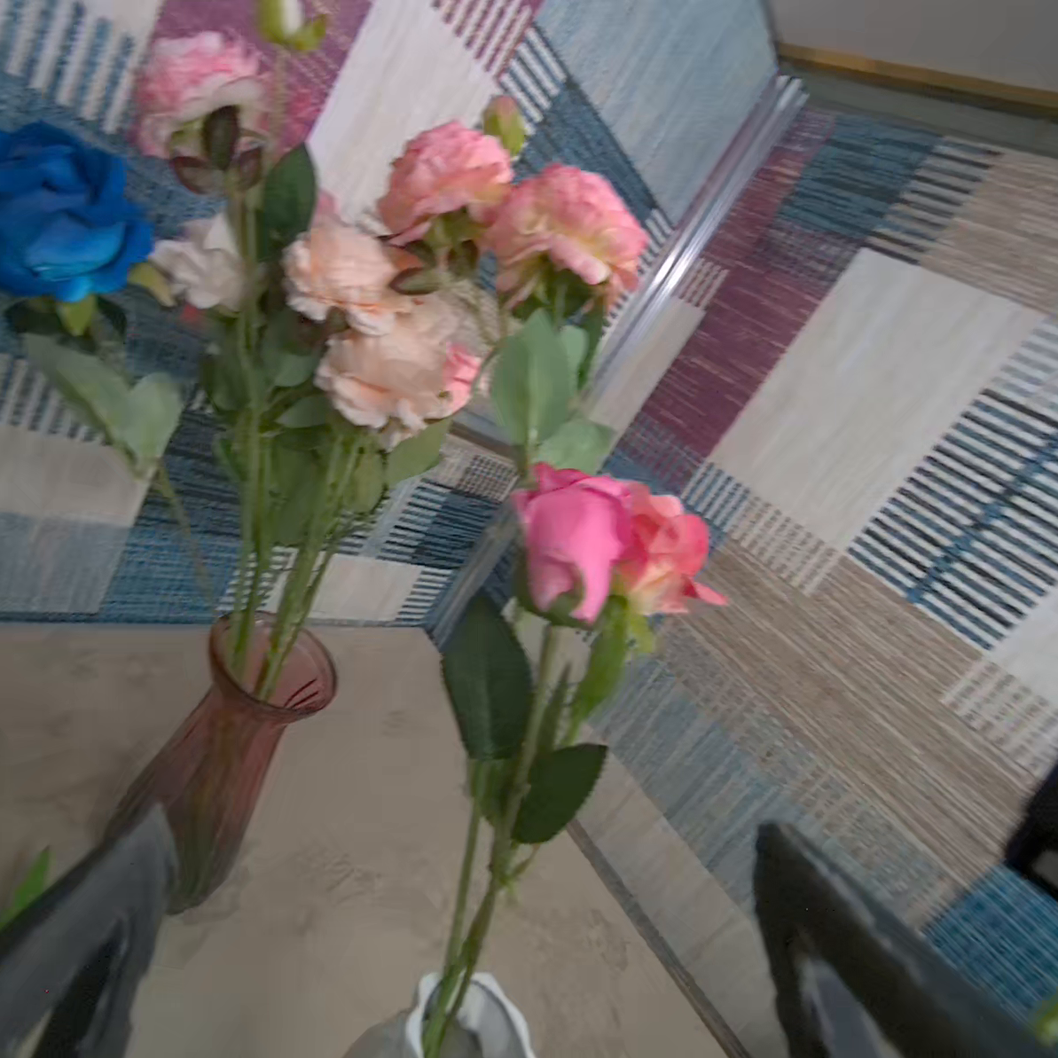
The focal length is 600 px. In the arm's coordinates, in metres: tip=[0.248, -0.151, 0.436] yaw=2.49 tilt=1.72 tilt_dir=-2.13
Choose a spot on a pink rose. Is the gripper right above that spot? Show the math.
Pink rose: pixel (451, 171)
Where the gripper would land: below the picture
Error right in the picture ~ -0.079 m
Error up in the picture ~ 0.243 m
Picture right, in the arm's axes = (cos(yaw), sin(yaw)) = (cos(2.49), sin(2.49)) = (-0.795, 0.606)
Picture up, in the arm's axes = (-sin(yaw), cos(yaw)) = (-0.606, -0.795)
Move = error right * picture right + error up * picture up = -0.079 * (-0.795, 0.606) + 0.243 * (-0.606, -0.795) = (-0.084, -0.241) m
Target = tip + move = (0.248, -0.151) + (-0.084, -0.241) = (0.164, -0.392) m
Distance to move = sqrt((-0.084)**2 + (-0.241)**2) = 0.255 m
Lined up (within 0.02 m)? 0.255 >= 0.02, so no
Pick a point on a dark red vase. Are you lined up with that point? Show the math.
Dark red vase: pixel (203, 778)
Where the gripper would land: below the picture
Error right in the picture ~ -0.054 m
Error up in the picture ~ 0.280 m
Picture right, in the arm's axes = (cos(yaw), sin(yaw)) = (cos(2.49), sin(2.49)) = (-0.795, 0.606)
Picture up, in the arm's axes = (-sin(yaw), cos(yaw)) = (-0.606, -0.795)
Move = error right * picture right + error up * picture up = -0.054 * (-0.795, 0.606) + 0.280 * (-0.606, -0.795) = (-0.127, -0.255) m
Target = tip + move = (0.248, -0.151) + (-0.127, -0.255) = (0.121, -0.406) m
Distance to move = sqrt((-0.127)**2 + (-0.255)**2) = 0.285 m
Lined up (within 0.02 m)? 0.285 >= 0.02, so no
